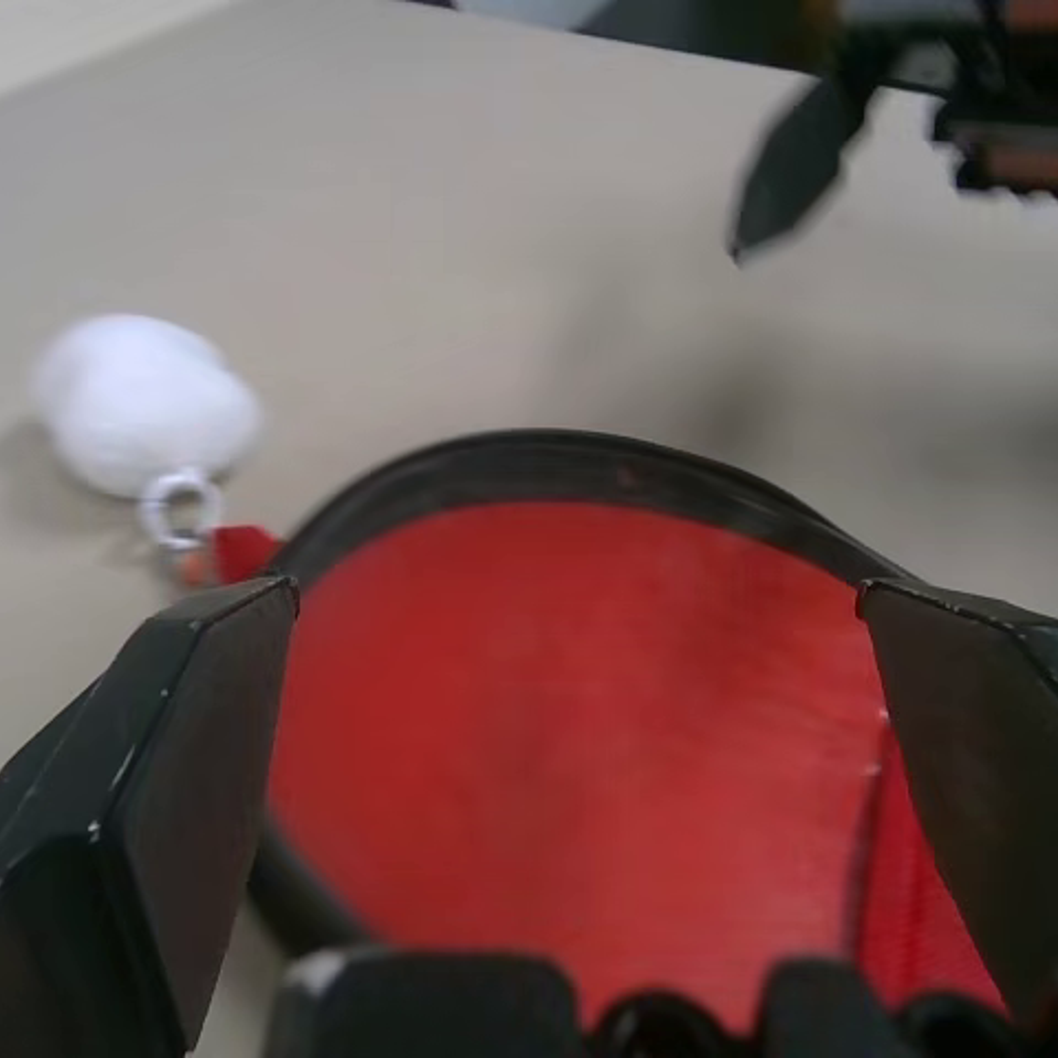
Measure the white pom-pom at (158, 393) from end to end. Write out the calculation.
Real size ≈ 5.4 cm
Edge pixels: (55, 442), (223, 363)
Apparent size = √((223 − 55)² + (442 − 363)²) = 186 px
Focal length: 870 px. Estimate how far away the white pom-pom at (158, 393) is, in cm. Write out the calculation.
Depth = focal length × real size / apparent size = 870 × 5.4 / 186 = 25.3 cm
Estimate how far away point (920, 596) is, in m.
0.092
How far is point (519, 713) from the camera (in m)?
0.211
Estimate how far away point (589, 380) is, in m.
0.331
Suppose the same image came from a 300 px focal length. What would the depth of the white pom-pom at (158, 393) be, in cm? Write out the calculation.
Depth = focal length × real size / apparent size = 300 × 5.4 / 186 = 8.7 cm
